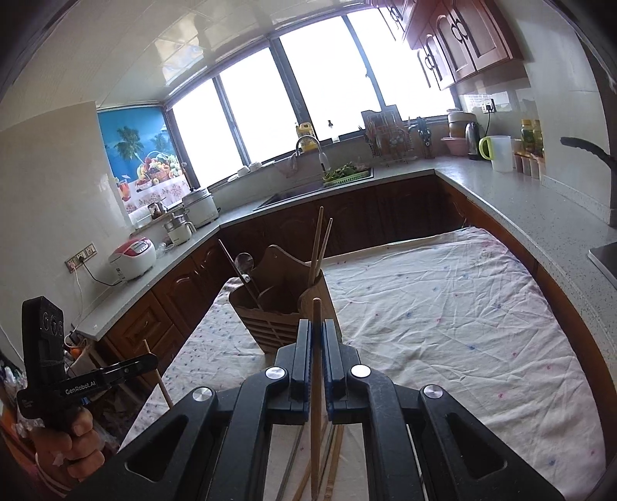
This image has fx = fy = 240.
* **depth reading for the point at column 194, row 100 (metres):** 1.76
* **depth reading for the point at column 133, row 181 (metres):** 1.48
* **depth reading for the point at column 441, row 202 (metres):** 1.11
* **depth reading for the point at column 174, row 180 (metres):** 1.95
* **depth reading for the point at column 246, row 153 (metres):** 2.00
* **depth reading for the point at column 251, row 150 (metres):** 1.99
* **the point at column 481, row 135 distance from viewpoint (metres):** 0.92
